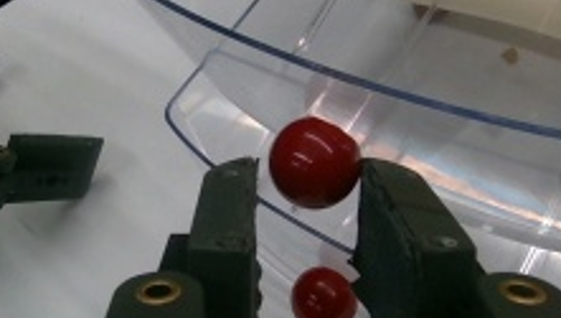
The picture puts point 85,128 at a depth of 0.243 m.
Comparing how far point 298,304 and point 26,143 are from the camera, the nearer is point 298,304.
The estimated distance from point 85,128 to point 275,258 is 0.111 m.
From the lens, point 275,258 is about 0.190 m away.
